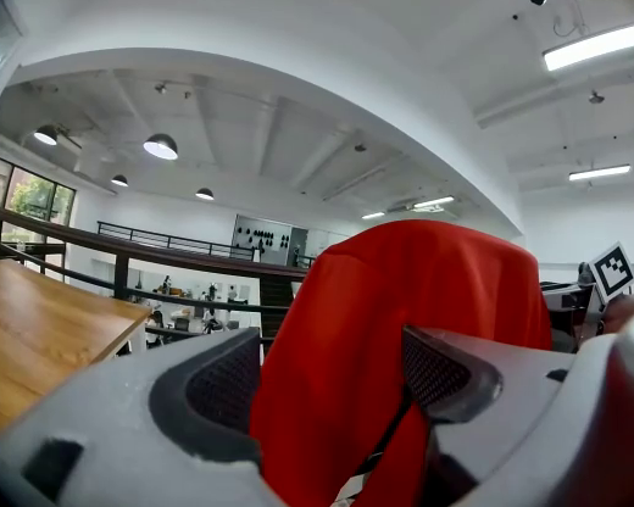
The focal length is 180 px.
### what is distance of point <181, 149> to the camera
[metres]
About 4.33 m.

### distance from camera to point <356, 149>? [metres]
About 2.78 m.

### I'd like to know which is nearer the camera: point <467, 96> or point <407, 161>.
Point <467, 96>.

